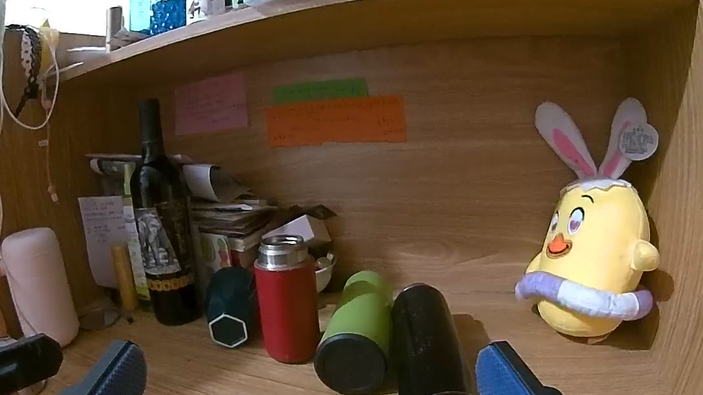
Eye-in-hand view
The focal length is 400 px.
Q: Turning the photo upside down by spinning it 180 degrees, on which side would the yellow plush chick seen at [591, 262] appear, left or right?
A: Left.
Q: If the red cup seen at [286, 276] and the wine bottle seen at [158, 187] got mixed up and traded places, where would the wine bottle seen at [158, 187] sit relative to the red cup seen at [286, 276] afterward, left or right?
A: Right.
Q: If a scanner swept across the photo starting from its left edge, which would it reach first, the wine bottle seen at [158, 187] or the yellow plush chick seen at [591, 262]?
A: The wine bottle.
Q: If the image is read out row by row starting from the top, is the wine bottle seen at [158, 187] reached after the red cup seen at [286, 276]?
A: No.
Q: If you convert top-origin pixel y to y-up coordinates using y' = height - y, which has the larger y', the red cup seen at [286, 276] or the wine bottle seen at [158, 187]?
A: The wine bottle.
